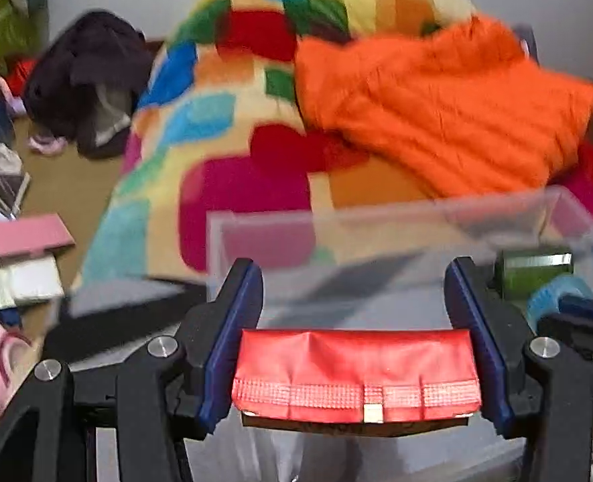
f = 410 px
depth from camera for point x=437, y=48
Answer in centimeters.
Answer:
Roughly 56.2 cm.
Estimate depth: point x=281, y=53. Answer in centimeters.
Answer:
Roughly 70.6 cm.
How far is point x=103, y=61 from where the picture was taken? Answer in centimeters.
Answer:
Roughly 74.9 cm.
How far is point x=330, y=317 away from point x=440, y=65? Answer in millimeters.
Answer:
Roughly 474 mm.
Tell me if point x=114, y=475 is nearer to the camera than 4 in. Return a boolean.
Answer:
False
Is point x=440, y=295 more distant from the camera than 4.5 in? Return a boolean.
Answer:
True
